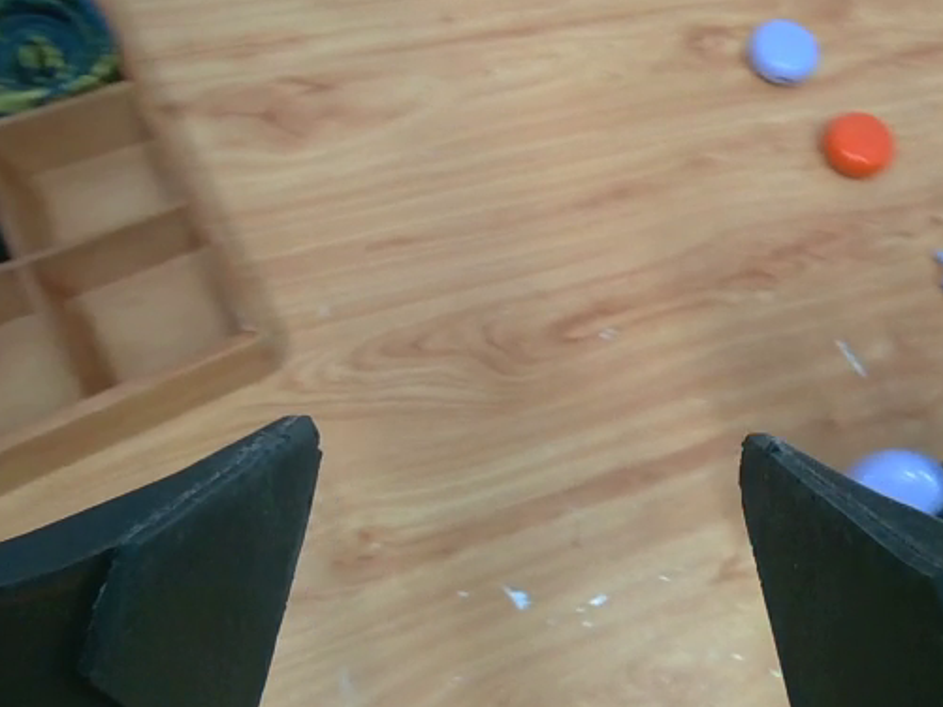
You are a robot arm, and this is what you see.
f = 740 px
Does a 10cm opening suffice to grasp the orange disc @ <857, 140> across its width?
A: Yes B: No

A

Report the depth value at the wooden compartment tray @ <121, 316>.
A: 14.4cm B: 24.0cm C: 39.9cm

C

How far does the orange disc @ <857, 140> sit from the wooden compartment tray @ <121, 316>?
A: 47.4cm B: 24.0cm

A

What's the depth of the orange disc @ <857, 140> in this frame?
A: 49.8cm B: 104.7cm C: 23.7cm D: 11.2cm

A

